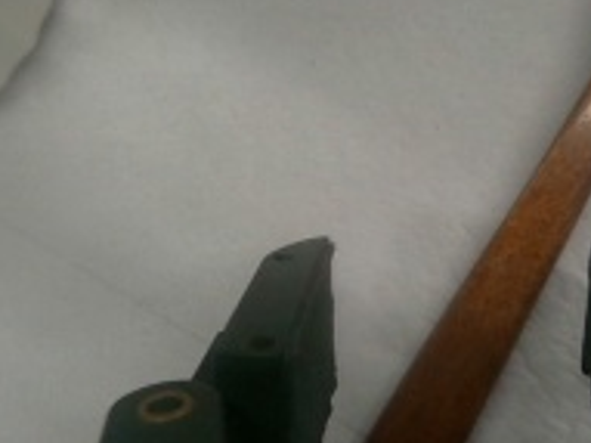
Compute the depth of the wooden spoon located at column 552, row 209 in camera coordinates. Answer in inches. ~4.3 in.
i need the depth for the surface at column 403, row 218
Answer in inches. ~4.8 in.
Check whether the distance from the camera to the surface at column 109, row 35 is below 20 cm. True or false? True.
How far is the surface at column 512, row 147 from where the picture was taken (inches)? ~4.7 in.
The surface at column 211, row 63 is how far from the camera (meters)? ~0.135 m.
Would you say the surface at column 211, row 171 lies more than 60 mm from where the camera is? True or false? True.
